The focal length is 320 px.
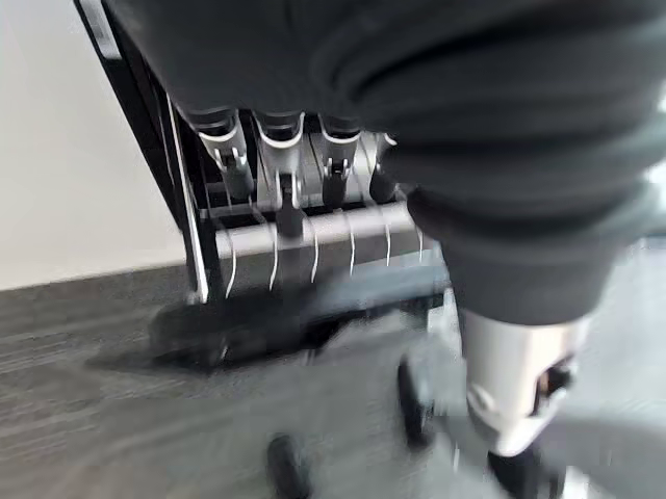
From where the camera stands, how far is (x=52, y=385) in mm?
590

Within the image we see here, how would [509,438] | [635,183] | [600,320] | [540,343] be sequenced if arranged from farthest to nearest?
1. [600,320]
2. [509,438]
3. [540,343]
4. [635,183]

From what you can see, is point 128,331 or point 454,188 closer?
point 454,188

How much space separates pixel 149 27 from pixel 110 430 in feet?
2.38

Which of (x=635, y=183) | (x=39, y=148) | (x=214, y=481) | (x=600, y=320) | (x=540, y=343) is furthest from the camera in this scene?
(x=600, y=320)

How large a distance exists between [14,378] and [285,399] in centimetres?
49.0

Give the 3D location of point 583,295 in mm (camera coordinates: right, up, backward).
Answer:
(47, -6, -64)

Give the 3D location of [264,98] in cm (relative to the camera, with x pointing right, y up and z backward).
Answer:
(-1.8, 4.1, -7.9)

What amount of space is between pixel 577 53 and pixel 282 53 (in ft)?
0.16

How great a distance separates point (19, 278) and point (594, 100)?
32.80 inches

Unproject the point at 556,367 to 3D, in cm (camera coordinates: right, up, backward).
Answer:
(5.3, -2.4, -8.0)

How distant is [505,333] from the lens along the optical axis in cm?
7.5

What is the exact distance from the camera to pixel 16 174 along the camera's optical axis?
0.39m

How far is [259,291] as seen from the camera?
0.19 meters

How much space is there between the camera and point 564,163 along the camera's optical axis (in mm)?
48

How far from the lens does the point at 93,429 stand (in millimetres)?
578

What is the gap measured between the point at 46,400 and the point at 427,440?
725mm

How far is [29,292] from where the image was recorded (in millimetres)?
633

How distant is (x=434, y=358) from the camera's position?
2.446 ft

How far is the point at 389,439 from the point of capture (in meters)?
0.67

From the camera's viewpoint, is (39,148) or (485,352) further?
(39,148)

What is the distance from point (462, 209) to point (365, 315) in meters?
0.16

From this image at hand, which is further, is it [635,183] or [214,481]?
[214,481]
